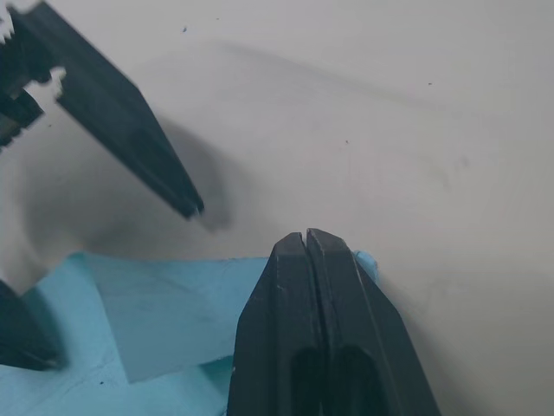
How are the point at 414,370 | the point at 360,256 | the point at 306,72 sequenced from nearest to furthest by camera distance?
the point at 414,370
the point at 360,256
the point at 306,72

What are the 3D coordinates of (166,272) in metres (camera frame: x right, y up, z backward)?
(-0.035, -0.021, -0.106)

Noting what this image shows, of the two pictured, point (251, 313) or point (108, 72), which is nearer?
point (251, 313)

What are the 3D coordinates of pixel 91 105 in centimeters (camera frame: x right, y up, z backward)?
(-6.0, 3.2, -10.8)

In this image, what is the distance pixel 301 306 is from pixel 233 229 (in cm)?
6.6

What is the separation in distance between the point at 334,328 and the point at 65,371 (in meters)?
0.086

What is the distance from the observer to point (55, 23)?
0.343 feet

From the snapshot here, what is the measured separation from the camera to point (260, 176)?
0.433 ft

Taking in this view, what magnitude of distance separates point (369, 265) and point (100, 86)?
9.8 cm

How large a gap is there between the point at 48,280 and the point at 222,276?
60 millimetres

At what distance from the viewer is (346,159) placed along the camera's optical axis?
0.411ft

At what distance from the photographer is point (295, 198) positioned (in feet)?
0.406

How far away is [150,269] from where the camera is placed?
0.356ft

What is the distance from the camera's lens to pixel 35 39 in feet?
0.344

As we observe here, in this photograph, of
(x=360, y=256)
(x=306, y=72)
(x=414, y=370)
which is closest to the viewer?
(x=414, y=370)

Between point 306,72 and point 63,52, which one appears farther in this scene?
point 306,72

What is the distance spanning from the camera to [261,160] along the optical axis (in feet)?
0.444

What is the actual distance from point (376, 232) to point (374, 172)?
23mm

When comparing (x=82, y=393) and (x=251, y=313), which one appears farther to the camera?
(x=82, y=393)

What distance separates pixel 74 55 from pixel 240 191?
0.229 feet

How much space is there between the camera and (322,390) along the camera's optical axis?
6.0 cm

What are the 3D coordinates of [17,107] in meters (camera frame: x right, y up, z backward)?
(-0.097, 0.037, -0.124)

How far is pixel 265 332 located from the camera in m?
0.062
